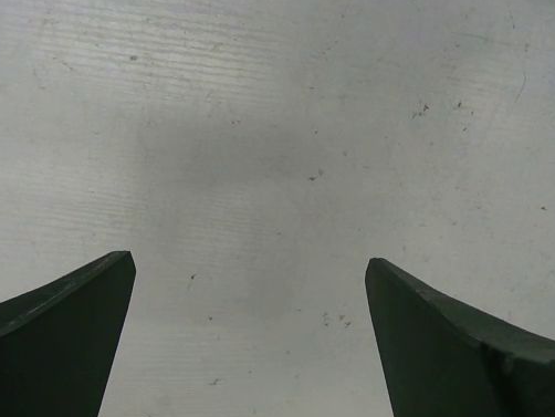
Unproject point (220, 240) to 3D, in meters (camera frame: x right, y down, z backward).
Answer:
(-0.036, 0.020, -0.272)

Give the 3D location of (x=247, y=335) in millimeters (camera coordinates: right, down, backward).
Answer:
(-21, 86, -292)

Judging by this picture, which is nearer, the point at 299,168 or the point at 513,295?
the point at 299,168

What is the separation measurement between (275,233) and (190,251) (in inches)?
2.16

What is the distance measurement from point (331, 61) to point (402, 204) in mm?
104

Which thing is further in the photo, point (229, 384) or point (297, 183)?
point (229, 384)

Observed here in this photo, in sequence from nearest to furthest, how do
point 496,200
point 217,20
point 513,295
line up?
1. point 217,20
2. point 496,200
3. point 513,295

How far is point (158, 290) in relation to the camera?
0.892 feet

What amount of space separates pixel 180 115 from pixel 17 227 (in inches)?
4.53

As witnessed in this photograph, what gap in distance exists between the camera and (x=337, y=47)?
0.850 feet

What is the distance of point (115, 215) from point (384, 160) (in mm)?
171

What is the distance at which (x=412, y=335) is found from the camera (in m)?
0.104

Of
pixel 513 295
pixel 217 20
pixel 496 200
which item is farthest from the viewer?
pixel 513 295

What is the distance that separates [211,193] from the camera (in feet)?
0.867

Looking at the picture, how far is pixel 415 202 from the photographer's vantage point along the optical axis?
11.57 inches

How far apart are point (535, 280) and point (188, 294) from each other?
25.7cm

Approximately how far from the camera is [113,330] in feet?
0.430

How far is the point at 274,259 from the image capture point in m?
0.283

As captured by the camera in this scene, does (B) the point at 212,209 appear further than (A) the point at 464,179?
No

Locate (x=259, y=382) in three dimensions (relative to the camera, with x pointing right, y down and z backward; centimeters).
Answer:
(-1.3, 12.2, -30.2)

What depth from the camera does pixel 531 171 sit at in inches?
12.07

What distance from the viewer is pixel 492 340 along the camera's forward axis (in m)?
0.079

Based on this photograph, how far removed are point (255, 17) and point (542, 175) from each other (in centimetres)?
22.5
